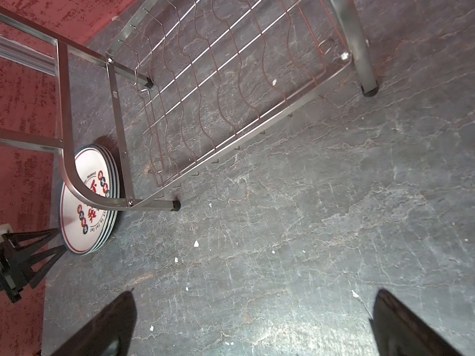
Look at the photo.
<question>How far left/right must the TCP travel to sit in line with the dish rack located at [241, 40]?</question>
<answer>Just about 0.6 in to the left.</answer>
<question>The dish rack located at [241, 40] is how far from the camera?</question>
<answer>It's about 14.0 in away.</answer>
<question>In the wrist camera's image, what's the vertical gap between the dish rack located at [241, 40] and the gripper's pointing direction?</question>
<answer>Should be 3.5 in up.</answer>
